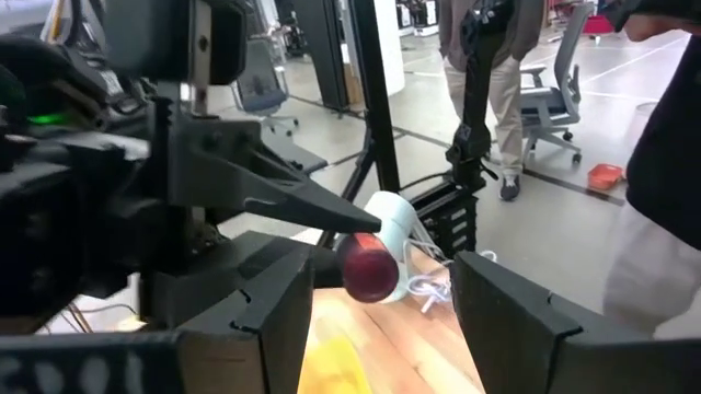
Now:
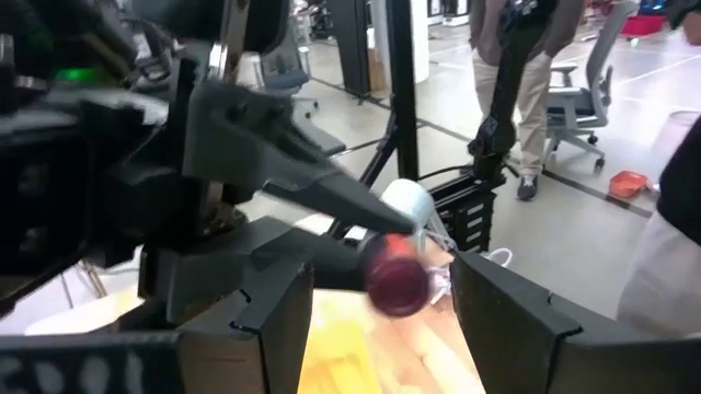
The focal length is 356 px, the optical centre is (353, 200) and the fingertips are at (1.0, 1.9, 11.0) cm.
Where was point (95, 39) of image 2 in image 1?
[66, 85]
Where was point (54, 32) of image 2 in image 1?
[25, 83]
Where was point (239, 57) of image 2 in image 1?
[206, 91]
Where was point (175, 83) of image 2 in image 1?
[153, 122]
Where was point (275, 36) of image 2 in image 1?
[236, 70]
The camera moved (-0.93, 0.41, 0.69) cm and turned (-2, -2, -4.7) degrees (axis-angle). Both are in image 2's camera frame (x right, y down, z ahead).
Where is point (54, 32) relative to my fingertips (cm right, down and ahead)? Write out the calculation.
Same point in image 1: (25, 83)
Lens distortion: small
With the camera's turn undone = (25, 83) rotated by (2, 2, 4.7) degrees = (54, 47)
Parallax in y = 47 - 32 = 15 px
Pixels from centre = 47 - 200 = -153 px
Depth = (focal length * move down - pixels from centre * move ahead) / parallax = (356 * 0.41 - (-153) * 0.69) / 15 = (145.96 - (-105.57)) / 15 = 251.53 / 15 = 16.8 cm
Right of the camera: about -14.3 cm
Down from the camera: about -8.0 cm
From the fingertips = (right, down, depth) - fingertips = (-14.3, -8.0, 16.8) - (1.0, 1.9, 11.0) = (-15.3, -9.9, 5.8) cm
Between the fingers? no
